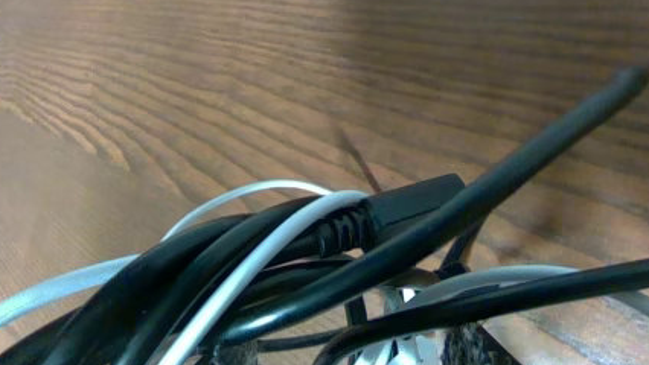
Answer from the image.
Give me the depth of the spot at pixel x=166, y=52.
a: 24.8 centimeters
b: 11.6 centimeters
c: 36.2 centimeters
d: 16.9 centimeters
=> c
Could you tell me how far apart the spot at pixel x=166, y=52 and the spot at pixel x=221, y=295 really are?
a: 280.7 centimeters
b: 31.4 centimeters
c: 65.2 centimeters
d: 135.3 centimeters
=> b
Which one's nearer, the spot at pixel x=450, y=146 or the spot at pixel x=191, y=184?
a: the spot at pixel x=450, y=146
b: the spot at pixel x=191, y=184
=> a
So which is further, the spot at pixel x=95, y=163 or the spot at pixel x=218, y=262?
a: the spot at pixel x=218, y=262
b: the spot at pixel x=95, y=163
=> b
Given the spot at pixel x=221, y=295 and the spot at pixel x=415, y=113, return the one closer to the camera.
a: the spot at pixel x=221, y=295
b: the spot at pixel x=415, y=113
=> a
